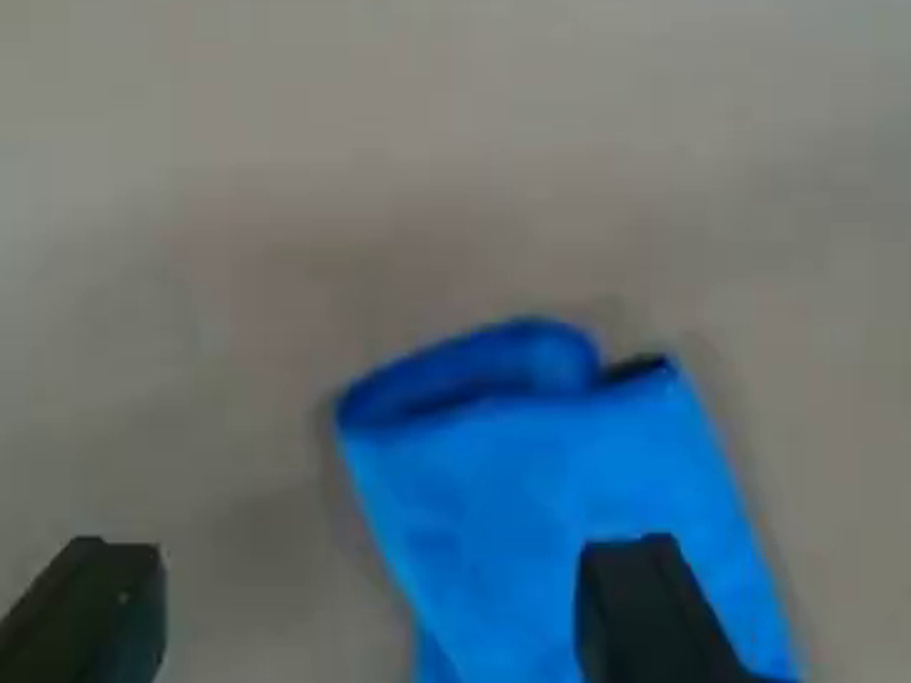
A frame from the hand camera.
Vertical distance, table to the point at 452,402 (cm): 2.6
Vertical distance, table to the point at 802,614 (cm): 0.0
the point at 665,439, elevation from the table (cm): 2.5
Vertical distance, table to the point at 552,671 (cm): 3.2
